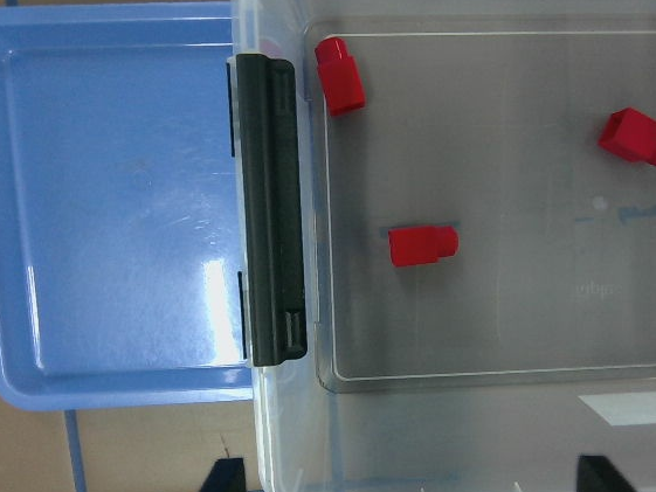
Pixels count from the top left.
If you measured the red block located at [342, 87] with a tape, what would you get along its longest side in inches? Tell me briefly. I'd guess 2.4 in.
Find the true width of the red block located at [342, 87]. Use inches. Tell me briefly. Just about 1.2 in.
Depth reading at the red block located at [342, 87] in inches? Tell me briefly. The red block located at [342, 87] sits about 17.3 in away.
